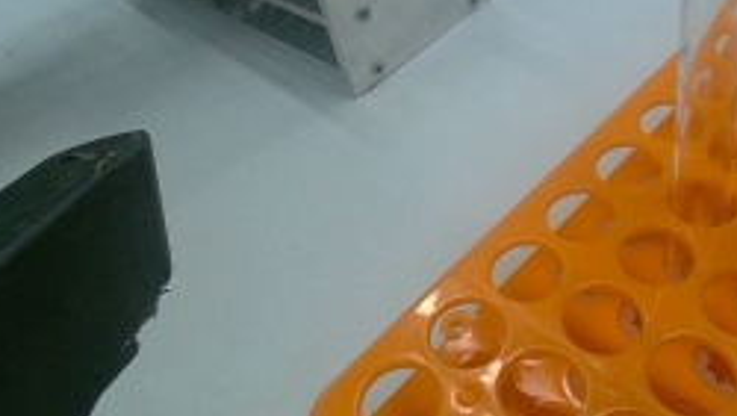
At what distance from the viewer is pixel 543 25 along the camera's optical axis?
312 mm

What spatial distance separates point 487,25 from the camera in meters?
0.33

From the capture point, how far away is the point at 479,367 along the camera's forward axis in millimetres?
147

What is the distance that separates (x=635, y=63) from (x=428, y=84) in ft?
0.31

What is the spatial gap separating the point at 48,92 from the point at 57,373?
366mm

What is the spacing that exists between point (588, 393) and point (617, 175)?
0.07 metres

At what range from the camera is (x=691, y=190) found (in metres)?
0.15

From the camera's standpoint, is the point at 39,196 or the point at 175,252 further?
the point at 175,252

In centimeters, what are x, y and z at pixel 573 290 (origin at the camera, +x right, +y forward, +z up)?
(4.9, 15.2, -2.0)

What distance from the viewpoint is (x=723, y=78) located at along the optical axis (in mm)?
129

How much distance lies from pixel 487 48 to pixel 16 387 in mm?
279

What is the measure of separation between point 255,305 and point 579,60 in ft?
0.59

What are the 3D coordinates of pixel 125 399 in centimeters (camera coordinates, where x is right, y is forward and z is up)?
(-8.0, 23.0, -6.4)

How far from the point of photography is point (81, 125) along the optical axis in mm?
357

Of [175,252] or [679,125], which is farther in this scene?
[175,252]

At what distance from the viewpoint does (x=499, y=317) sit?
15.4 cm

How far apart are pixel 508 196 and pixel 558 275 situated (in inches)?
3.44

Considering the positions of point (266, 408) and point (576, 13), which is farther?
point (576, 13)

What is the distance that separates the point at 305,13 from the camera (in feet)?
0.97

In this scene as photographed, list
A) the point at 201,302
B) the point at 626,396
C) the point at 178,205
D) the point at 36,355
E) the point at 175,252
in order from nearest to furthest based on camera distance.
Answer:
the point at 36,355 → the point at 626,396 → the point at 201,302 → the point at 175,252 → the point at 178,205

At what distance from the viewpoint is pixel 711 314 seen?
0.463 feet

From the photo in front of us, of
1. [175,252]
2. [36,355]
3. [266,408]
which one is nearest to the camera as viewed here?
[36,355]

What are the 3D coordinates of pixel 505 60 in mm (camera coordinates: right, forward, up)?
(67, 301, 71)
